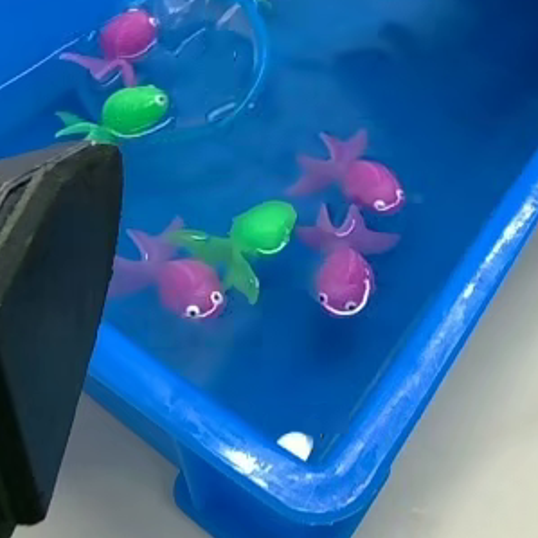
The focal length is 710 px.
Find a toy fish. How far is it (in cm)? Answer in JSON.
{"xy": [369, 186], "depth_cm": 23.8}
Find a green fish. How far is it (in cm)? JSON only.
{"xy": [134, 108], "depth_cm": 24.7}
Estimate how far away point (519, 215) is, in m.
0.179
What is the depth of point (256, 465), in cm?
13.3
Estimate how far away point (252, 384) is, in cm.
20.4
